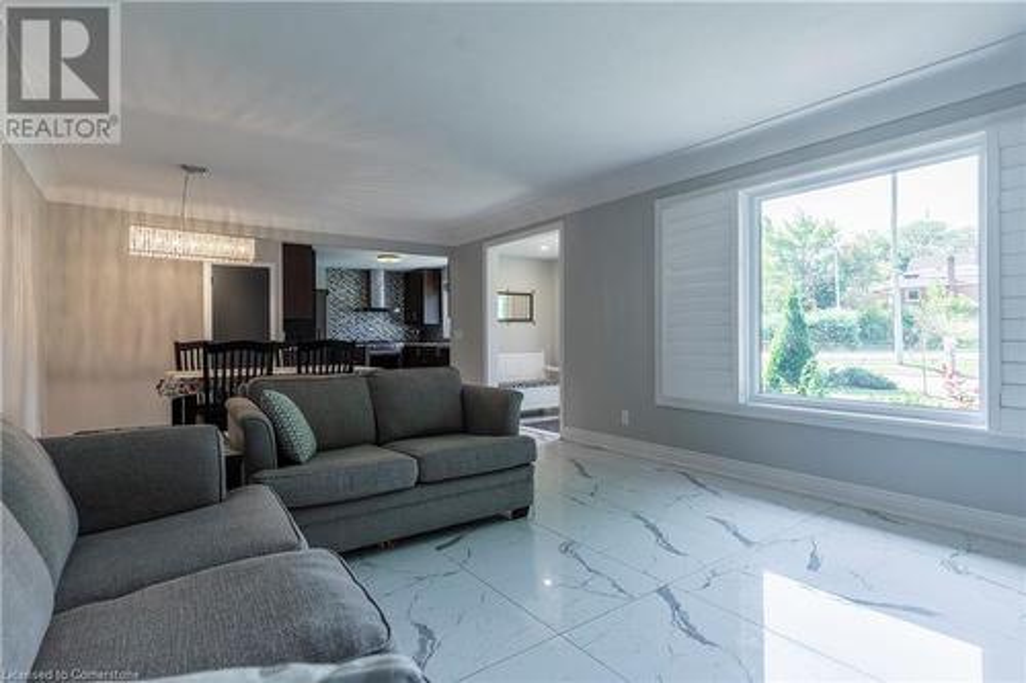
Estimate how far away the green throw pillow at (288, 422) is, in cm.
247.0
